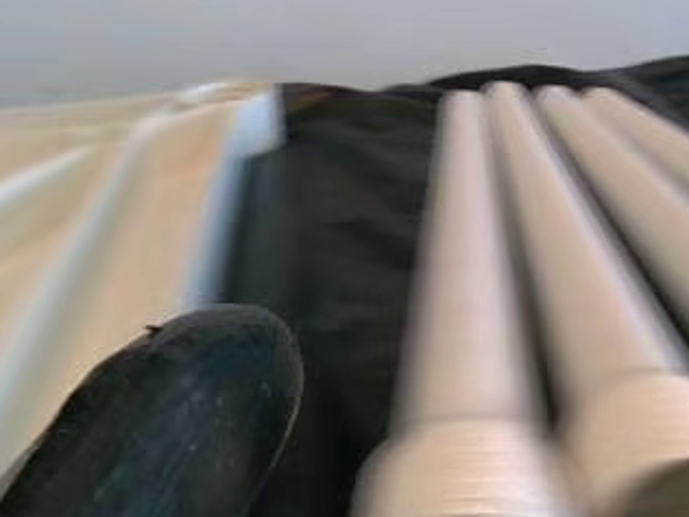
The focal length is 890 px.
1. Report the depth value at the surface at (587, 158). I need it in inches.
16.0 inches.
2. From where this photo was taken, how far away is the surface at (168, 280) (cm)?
Close to 33.0 centimetres.
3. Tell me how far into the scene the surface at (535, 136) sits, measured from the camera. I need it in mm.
The camera is 438 millimetres from the surface at (535, 136).
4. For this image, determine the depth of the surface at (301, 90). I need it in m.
The depth is 0.579 metres.
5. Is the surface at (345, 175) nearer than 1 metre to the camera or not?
yes
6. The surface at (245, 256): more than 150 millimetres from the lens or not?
yes
